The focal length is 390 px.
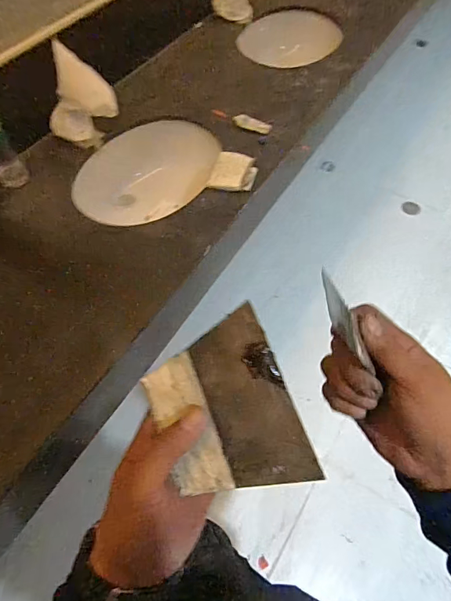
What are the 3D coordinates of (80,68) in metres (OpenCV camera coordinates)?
(-0.327, -0.523, 0.900)

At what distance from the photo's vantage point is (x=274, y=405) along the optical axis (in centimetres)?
23.8

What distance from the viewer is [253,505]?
1.331 metres

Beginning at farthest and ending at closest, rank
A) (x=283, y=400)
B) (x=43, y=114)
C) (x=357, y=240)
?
(x=357, y=240), (x=43, y=114), (x=283, y=400)

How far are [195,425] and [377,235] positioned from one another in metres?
2.005

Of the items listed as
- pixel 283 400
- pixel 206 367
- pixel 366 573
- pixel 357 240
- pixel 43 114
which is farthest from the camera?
pixel 357 240

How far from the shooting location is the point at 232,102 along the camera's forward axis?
1.215 meters

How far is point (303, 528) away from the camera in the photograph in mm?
1309

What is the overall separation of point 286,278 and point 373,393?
5.762 feet

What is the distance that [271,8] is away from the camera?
1.410 meters

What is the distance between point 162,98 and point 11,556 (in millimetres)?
1188

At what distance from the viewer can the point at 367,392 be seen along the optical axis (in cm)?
28.0

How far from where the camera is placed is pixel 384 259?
197.3cm

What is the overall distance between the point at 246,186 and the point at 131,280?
36.9cm

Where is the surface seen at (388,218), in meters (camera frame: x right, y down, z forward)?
(0.860, -0.434, 2.095)

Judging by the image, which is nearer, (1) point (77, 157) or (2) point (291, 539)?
(1) point (77, 157)

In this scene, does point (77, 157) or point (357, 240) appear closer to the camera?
point (77, 157)

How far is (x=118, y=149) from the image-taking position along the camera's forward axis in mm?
1132

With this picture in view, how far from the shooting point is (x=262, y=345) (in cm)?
24.1

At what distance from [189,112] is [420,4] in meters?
1.752

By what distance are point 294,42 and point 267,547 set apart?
1.758m

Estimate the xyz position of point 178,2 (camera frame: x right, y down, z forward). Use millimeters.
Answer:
(-151, -967, 1297)
